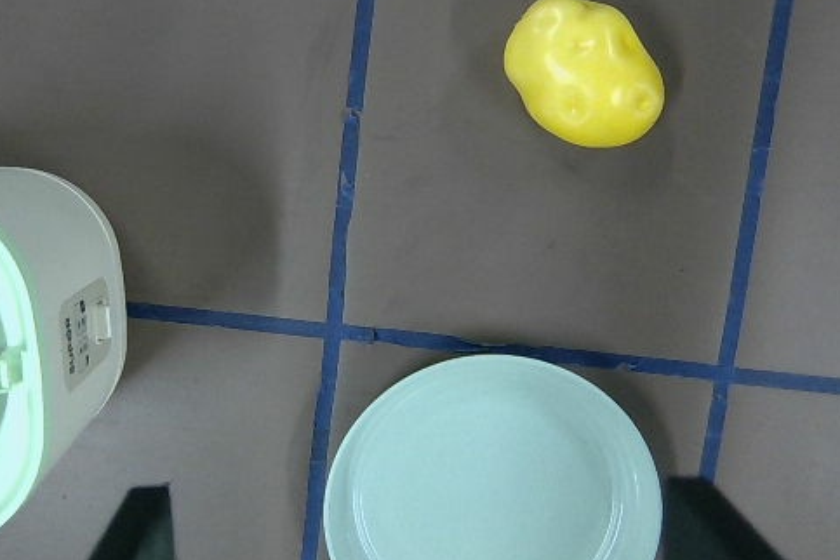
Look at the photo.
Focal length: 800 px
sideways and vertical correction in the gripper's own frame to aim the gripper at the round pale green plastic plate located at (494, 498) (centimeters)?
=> right by 7.4, down by 15.2
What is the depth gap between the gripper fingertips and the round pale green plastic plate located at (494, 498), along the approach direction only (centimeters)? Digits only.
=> 32.3
